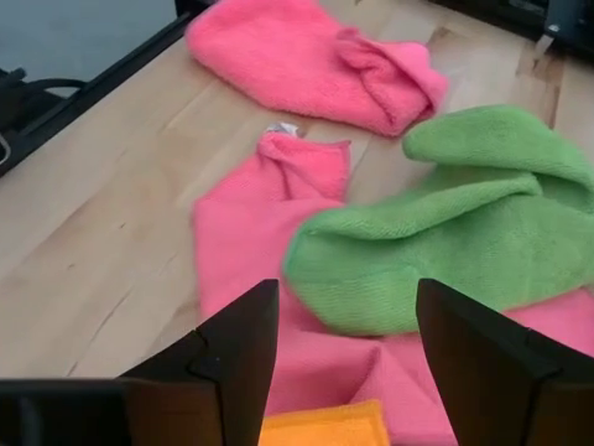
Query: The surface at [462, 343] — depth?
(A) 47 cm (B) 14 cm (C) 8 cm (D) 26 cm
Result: (C) 8 cm
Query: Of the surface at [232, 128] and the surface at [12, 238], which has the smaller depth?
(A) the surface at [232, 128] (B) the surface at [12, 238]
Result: (B) the surface at [12, 238]
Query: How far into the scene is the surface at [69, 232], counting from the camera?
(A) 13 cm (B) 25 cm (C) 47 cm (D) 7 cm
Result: (B) 25 cm
